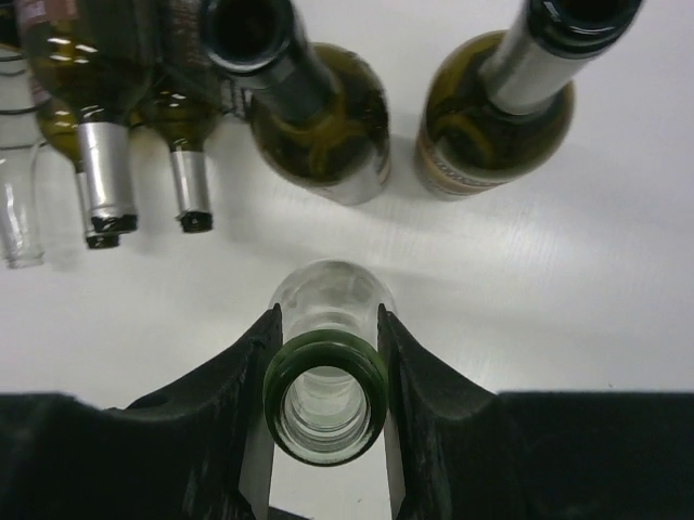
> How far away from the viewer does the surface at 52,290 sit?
452 mm
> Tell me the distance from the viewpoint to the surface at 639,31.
371 mm
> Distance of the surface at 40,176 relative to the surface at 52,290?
122 mm
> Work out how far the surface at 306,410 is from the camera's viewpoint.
116 mm
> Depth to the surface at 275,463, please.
438 mm
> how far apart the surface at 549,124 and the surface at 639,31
283 mm
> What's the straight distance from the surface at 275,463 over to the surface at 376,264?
231 mm
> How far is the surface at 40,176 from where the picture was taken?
444 mm
